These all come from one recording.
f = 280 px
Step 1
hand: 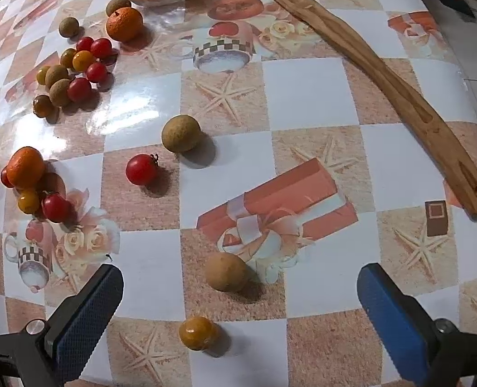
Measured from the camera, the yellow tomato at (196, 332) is 150 mm away.
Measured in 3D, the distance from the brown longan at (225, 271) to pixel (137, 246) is 70 mm.
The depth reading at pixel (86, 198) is 196 mm.
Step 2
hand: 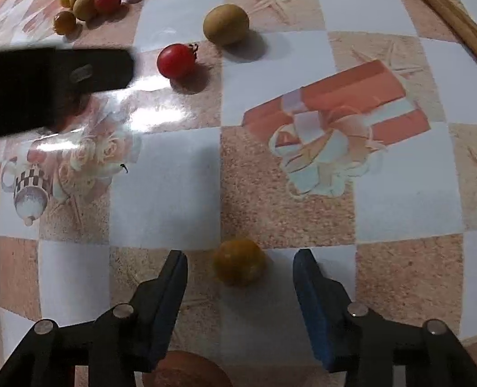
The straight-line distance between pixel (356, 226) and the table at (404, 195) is 31 mm.
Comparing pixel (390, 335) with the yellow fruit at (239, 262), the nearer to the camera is pixel (390, 335).
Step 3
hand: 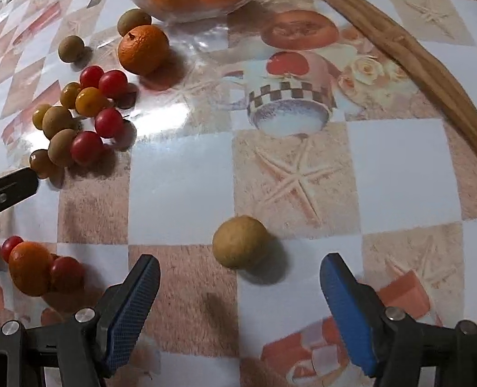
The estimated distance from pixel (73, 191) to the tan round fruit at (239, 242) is 129 mm.
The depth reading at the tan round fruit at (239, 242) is 121 mm.
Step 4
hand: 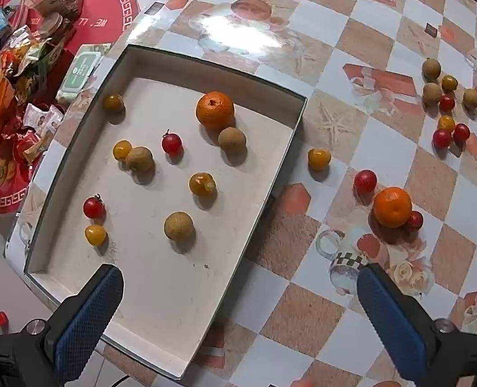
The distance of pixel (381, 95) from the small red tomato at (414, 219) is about 140 mm.
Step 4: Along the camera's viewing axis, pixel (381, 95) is 267 mm out.
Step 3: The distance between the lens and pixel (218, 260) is 128 mm.
